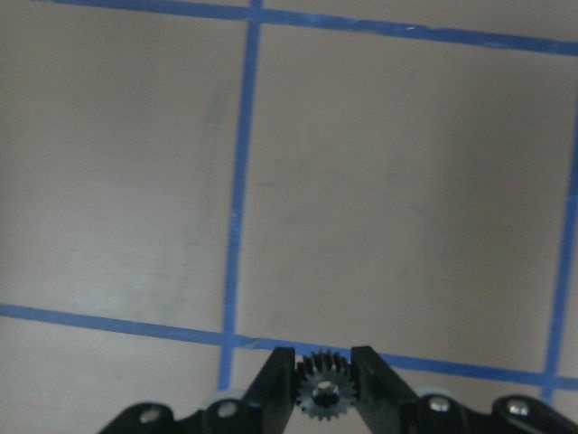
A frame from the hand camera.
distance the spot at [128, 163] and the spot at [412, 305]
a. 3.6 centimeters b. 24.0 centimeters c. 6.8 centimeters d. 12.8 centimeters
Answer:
b.
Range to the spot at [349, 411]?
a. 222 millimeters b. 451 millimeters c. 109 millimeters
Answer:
c.
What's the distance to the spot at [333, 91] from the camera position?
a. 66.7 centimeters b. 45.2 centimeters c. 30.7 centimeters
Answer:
c.
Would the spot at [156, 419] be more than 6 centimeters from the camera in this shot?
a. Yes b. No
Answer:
a.
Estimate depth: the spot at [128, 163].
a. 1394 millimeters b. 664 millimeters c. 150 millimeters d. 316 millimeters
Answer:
d.
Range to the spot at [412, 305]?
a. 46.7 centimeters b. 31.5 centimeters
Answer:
b.
